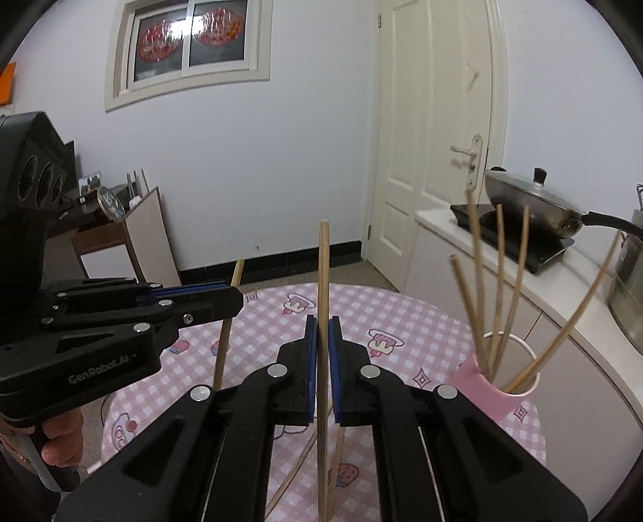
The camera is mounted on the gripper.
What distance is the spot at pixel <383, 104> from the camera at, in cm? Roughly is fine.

about 127 centimetres

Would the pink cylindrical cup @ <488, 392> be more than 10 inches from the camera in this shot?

no

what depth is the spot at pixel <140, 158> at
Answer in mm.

about 1096 millimetres

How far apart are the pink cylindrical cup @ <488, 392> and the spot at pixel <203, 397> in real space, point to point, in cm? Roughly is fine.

about 20 centimetres

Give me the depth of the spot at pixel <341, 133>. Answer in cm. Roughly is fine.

about 144 centimetres

